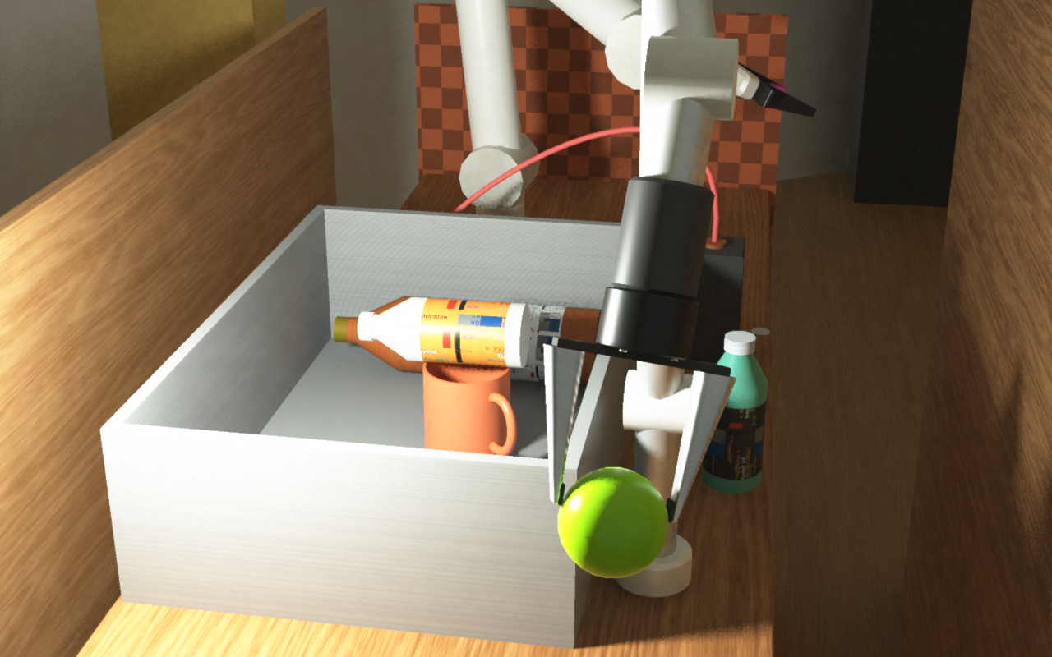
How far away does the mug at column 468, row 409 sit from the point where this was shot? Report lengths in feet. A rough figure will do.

The camera is separated from the mug at column 468, row 409 by 5 ft.

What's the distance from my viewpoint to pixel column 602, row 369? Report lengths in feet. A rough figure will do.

Along the camera's viewing axis, pixel column 602, row 369 is 4 ft out.

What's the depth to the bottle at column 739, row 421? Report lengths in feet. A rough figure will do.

The distance from the camera to the bottle at column 739, row 421 is 5 ft.

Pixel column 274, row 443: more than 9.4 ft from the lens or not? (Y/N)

N

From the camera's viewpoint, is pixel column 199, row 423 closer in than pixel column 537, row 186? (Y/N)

Y

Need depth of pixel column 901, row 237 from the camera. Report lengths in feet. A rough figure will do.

Relative to the camera, pixel column 901, row 237 sits at a depth of 14 ft.

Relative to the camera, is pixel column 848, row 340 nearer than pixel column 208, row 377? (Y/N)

N

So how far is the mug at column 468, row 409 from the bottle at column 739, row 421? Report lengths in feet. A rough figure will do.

The mug at column 468, row 409 and the bottle at column 739, row 421 sit about 1 ft from each other.

